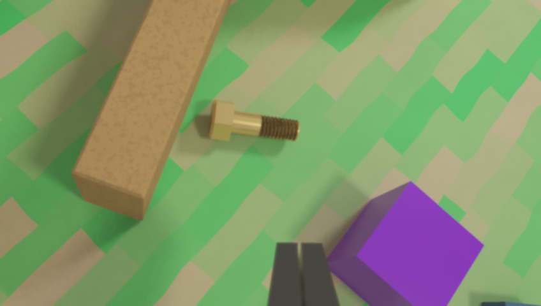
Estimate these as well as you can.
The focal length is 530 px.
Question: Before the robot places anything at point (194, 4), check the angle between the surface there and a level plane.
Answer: approximately 0°

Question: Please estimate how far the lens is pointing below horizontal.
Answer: approximately 69°

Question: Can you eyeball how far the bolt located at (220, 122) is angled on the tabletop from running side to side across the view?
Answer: approximately 4°

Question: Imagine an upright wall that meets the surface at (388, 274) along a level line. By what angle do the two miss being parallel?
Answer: approximately 90°

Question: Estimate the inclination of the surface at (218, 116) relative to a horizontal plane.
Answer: approximately 2°

